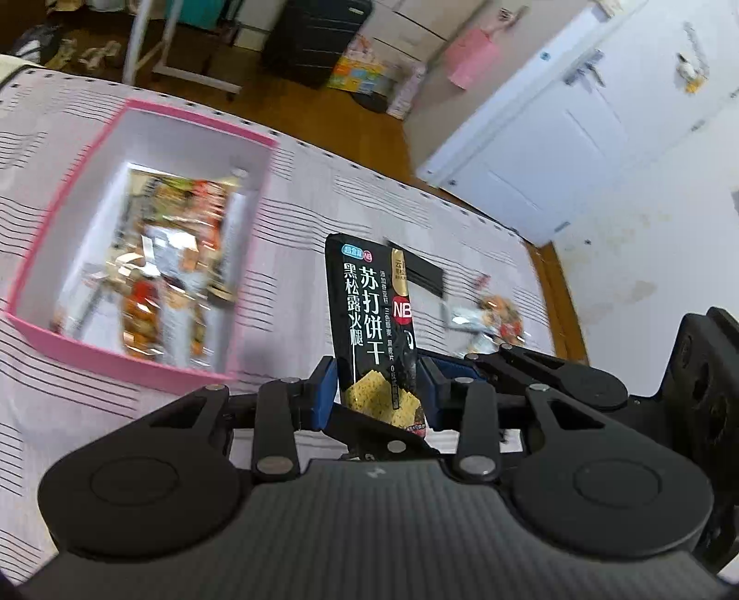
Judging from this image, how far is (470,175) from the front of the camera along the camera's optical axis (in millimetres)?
1561

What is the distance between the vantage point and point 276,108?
128.7cm

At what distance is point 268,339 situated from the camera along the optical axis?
37.5 centimetres

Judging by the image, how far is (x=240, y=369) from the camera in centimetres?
34.1

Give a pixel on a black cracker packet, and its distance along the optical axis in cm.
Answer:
(376, 323), 17.2 cm

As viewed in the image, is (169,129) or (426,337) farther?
(426,337)

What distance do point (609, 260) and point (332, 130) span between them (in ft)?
5.249

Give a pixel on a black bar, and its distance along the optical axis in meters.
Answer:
(425, 277), 0.549 meters

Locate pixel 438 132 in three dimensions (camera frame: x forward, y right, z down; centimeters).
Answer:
(148.2, 30.4, -70.8)

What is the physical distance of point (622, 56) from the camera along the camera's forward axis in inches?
35.46

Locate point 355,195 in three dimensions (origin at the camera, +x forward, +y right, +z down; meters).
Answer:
(0.575, -0.029, -0.152)

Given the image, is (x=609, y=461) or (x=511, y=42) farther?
(x=511, y=42)

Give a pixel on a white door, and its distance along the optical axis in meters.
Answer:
(577,138), 1.320 meters

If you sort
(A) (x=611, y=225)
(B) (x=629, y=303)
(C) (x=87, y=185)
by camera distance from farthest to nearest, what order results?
(A) (x=611, y=225) → (B) (x=629, y=303) → (C) (x=87, y=185)

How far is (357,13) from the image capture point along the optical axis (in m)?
1.144

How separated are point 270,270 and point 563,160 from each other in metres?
1.594

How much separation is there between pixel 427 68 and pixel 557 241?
4.256 ft

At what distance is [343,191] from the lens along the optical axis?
0.563 m

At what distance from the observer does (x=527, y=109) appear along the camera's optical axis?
122.6 cm

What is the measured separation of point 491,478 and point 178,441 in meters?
0.066

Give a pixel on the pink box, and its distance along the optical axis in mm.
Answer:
[115, 341], 277 mm
